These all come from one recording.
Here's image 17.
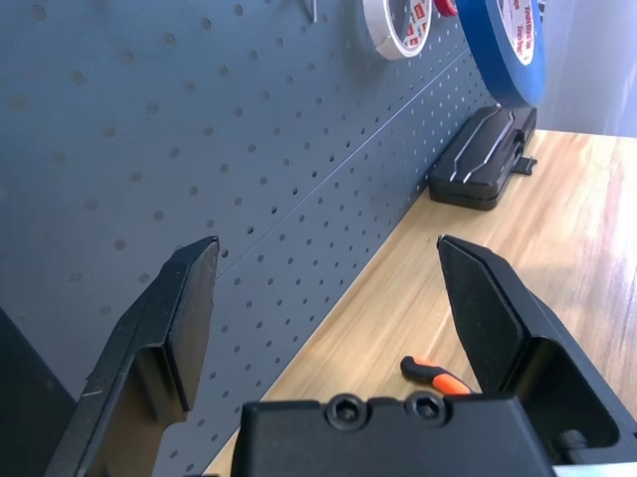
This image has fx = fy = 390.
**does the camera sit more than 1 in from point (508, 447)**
yes

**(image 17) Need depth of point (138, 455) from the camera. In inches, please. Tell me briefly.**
Approximately 3 in.

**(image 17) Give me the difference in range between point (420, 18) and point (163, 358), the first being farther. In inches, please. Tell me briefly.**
12 in farther.

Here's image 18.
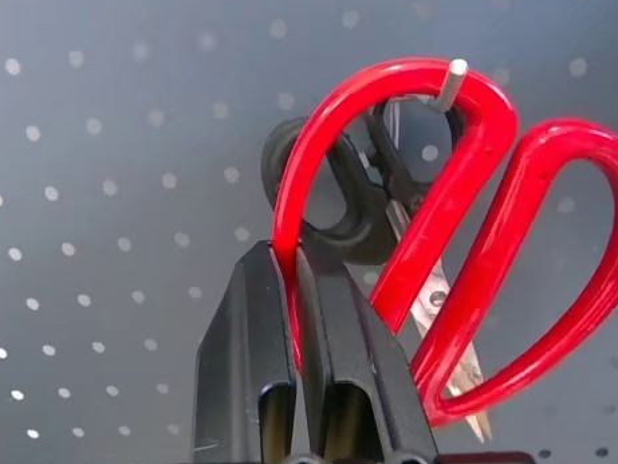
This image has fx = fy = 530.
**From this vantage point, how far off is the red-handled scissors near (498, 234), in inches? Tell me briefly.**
6 in.

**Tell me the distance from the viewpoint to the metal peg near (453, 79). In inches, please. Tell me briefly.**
I'd say 5 in.

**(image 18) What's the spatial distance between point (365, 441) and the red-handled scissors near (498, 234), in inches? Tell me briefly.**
Around 3 in.

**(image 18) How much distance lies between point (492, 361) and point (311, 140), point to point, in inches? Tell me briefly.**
Around 6 in, point to point.

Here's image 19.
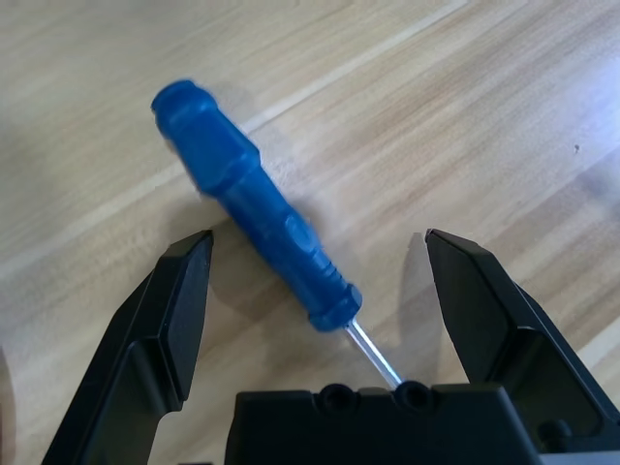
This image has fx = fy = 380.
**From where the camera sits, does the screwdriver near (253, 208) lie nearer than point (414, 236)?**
yes

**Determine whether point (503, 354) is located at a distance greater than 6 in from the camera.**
no

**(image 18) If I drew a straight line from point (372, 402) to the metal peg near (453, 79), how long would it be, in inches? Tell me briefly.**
About 3 in.

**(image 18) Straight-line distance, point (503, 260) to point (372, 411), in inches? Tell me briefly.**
The distance is about 3 in.

